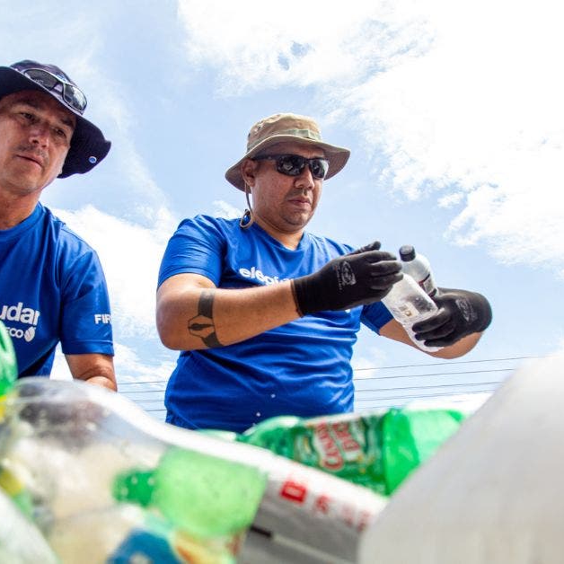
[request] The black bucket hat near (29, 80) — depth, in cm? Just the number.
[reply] 173.2
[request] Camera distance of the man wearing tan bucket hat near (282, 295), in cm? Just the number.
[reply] 155.9
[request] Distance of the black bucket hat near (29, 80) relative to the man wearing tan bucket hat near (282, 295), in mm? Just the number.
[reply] 752
